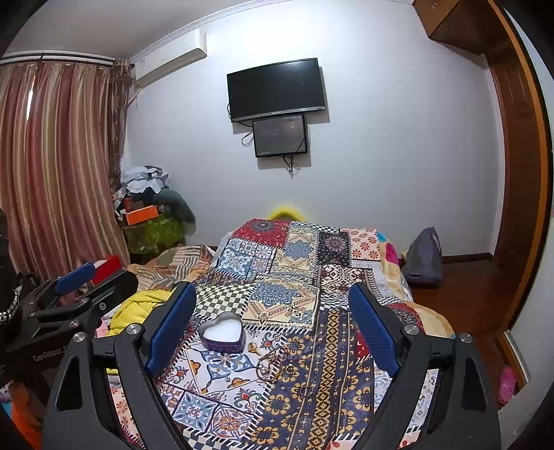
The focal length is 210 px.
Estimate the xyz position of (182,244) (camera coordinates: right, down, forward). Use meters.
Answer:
(-0.875, 0.150, 2.003)

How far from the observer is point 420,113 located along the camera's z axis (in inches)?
45.29

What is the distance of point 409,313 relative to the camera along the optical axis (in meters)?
0.380

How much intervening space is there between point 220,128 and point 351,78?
3.717 ft

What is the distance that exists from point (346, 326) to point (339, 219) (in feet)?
4.312

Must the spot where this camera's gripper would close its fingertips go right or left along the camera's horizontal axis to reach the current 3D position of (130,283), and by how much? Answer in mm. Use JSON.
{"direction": "left", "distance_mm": 101}

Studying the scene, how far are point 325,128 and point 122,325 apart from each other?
1.638 m

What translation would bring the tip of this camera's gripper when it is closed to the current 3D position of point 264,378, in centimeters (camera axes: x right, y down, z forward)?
(-1.1, 23.5, 19.1)

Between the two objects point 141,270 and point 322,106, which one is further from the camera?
point 322,106

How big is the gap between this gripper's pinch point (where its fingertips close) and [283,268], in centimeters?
68.9

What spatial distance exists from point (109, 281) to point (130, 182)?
1.901 m

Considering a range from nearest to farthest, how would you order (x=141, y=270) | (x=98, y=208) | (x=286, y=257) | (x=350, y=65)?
1. (x=286, y=257)
2. (x=141, y=270)
3. (x=350, y=65)
4. (x=98, y=208)

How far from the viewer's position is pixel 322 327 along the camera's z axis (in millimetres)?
412

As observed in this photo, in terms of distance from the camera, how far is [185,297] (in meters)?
0.095

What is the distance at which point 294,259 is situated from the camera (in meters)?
0.848

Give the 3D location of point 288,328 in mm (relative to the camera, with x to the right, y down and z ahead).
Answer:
(39, 211, 420)

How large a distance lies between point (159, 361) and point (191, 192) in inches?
77.92

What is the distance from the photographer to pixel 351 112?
1.318 metres

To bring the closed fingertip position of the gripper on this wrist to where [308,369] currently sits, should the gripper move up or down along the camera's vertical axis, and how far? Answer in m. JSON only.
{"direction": "down", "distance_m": 0.227}

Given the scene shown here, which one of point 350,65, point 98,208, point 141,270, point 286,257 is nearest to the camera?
point 286,257

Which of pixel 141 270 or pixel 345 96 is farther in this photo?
pixel 345 96

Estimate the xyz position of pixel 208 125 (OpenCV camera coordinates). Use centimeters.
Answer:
(-53.1, -88.8, 162.8)

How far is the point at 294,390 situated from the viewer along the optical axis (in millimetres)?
289

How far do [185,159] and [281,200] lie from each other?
97.1 cm

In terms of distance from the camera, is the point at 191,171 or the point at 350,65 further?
the point at 191,171

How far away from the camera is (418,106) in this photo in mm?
1134

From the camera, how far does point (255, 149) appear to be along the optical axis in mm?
1529
